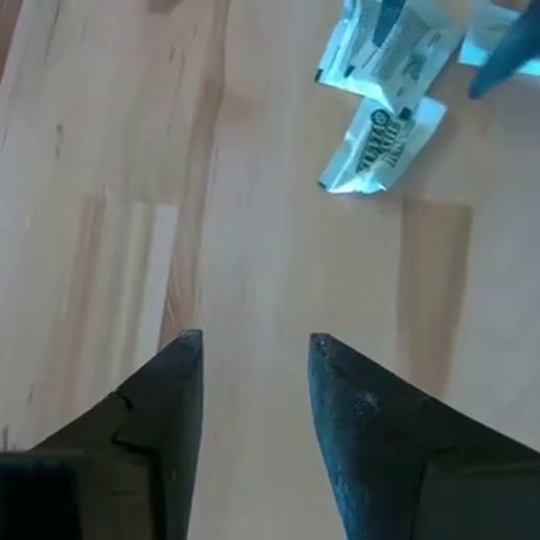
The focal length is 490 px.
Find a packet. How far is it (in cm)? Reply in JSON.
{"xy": [386, 137], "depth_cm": 21.2}
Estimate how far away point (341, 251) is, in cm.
20.5
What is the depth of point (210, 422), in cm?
18.7
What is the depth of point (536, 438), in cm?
19.1
